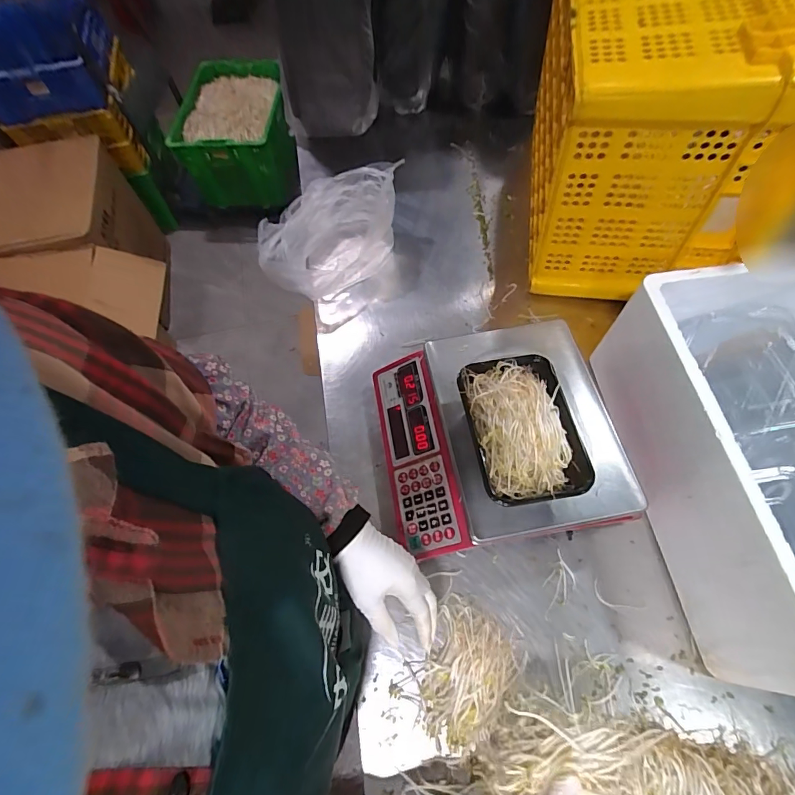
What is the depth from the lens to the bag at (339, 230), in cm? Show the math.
Opposite edges: (258, 242), (403, 163)
Real span parallel to the image plane ≈ 32.1 cm
Span in pixels = sqrt((403 - 258)^2 + (242 - 163)^2) = 165 px
Focal length ≈ 430 px
Depth = focal length * real span / span in pixels = 430 * 32.1 / 165 = 83.7 cm
